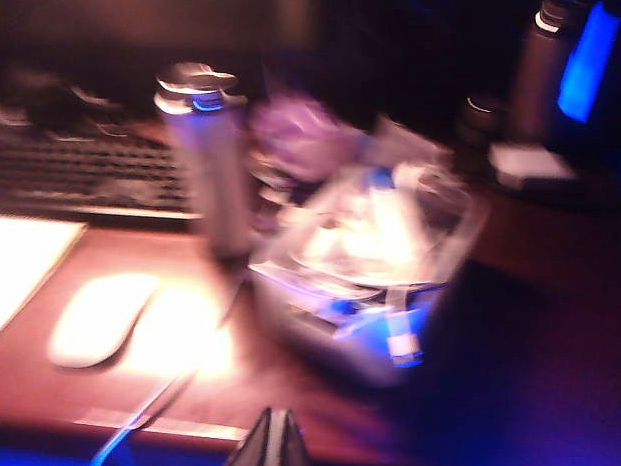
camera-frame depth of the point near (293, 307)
39.0 cm

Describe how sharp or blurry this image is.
The image is badly blurred, as if the camera was moving.

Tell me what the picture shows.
A blurry view of a dark reddish desk with a keyboard, a white mouse, a tall cylinder and a container full of assorted items.

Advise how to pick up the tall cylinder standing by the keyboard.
Grip its sides and keep it upright.

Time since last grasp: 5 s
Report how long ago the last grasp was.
The last grasp was 5 s ago.

